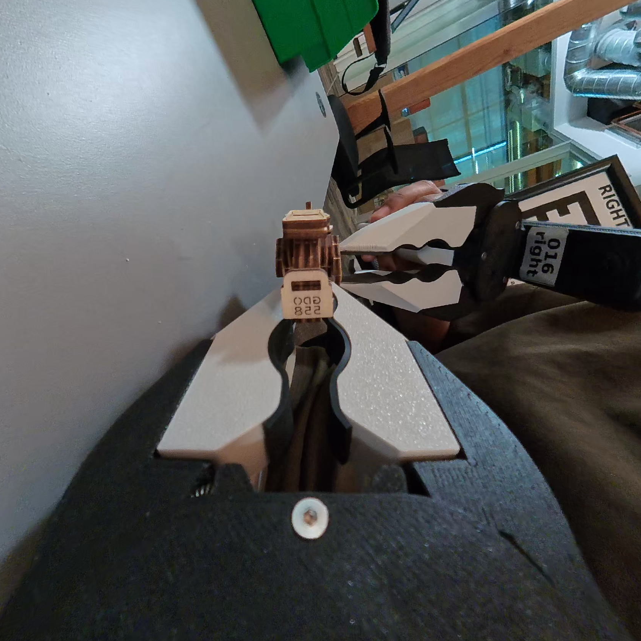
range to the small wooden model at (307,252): 108 millimeters
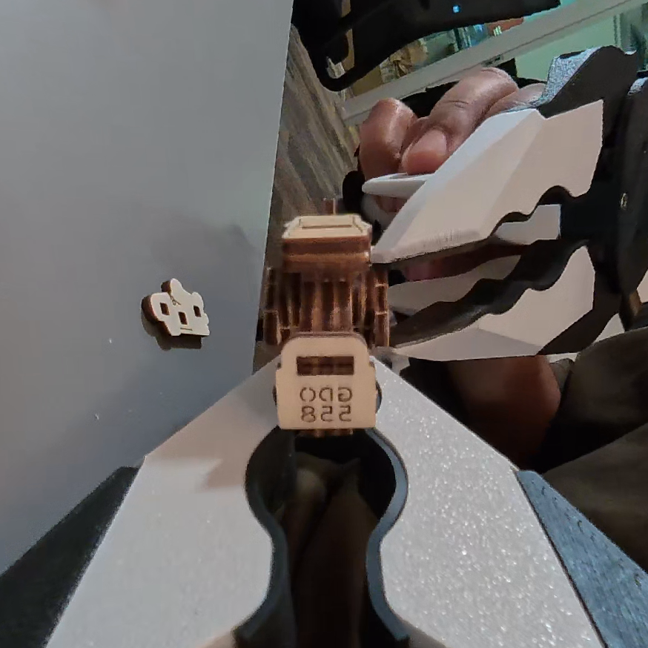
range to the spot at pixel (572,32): 3685 millimeters
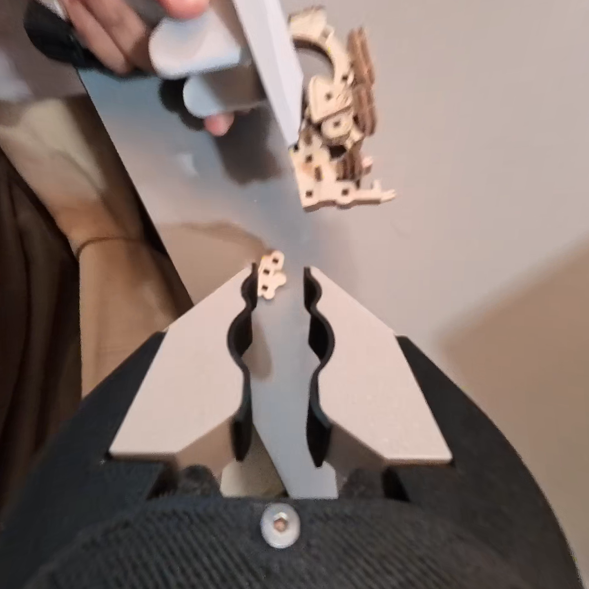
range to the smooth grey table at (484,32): 254 millimeters
